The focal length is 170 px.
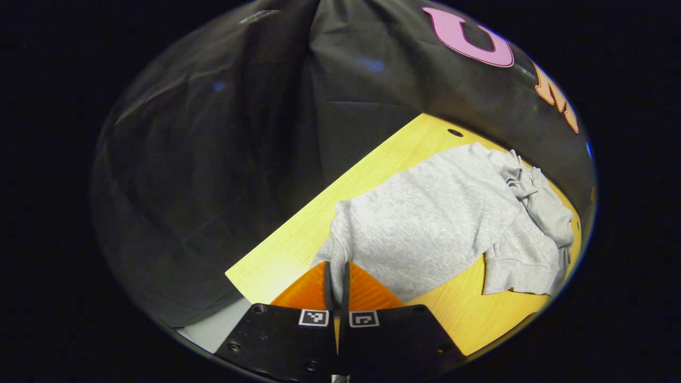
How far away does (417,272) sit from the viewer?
0.13m

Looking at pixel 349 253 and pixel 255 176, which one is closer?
pixel 349 253

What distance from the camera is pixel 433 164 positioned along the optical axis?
24.6 centimetres

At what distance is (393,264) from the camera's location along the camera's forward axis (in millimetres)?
137

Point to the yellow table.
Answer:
[282, 260]

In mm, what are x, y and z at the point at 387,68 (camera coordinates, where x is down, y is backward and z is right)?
(-503, -431, 170)

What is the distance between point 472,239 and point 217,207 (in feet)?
1.67

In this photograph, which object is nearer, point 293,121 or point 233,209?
point 233,209

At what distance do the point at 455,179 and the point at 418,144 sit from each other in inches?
4.81

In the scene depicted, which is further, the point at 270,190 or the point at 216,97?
the point at 270,190

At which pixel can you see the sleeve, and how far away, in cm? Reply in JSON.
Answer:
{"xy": [340, 247], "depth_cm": 14.4}

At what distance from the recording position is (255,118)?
355mm

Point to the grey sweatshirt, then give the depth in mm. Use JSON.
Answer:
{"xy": [437, 213], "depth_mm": 176}

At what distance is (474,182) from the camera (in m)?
0.21

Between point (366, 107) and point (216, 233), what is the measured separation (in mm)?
693

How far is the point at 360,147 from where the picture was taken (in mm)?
694

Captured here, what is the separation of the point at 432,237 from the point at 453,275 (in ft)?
0.17

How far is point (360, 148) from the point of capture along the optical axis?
69.6 cm

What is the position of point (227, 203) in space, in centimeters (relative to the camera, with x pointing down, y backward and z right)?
(3.1, -37.6, -29.4)

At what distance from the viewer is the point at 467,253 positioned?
0.440 feet
